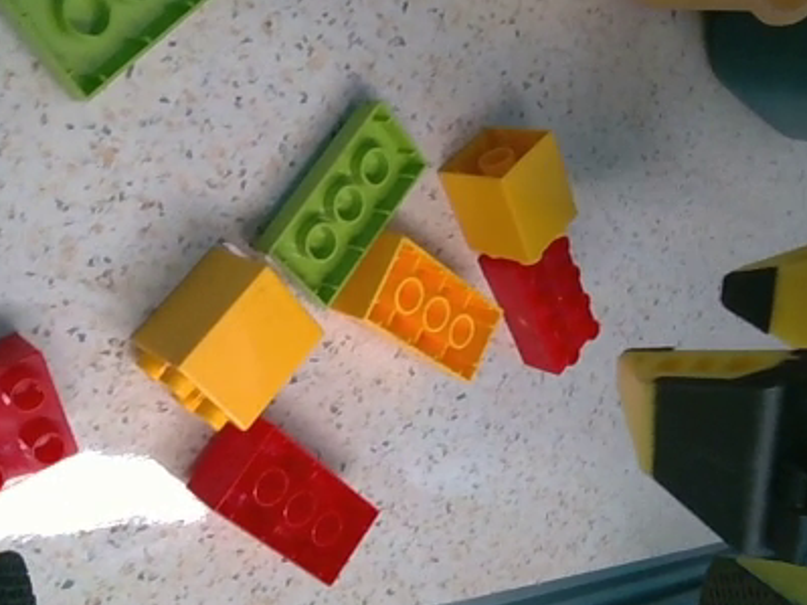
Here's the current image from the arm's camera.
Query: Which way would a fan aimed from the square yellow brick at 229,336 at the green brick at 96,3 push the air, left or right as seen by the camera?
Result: Left.
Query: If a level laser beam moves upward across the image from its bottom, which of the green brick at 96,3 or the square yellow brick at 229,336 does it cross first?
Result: The square yellow brick.
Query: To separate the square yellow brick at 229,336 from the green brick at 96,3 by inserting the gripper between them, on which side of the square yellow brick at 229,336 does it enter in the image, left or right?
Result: Left.
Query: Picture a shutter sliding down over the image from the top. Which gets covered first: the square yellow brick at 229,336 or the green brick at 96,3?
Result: The green brick.
